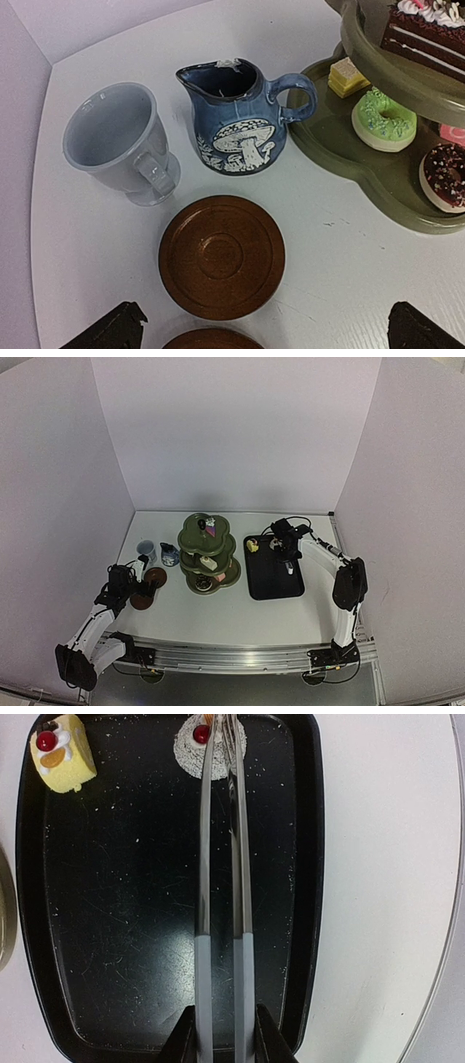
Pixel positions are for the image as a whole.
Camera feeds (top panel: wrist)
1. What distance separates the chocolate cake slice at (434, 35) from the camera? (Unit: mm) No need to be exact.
142 millimetres.
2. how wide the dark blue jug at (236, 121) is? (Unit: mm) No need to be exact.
111 millimetres.
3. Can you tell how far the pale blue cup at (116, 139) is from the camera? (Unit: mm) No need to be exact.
242 millimetres.
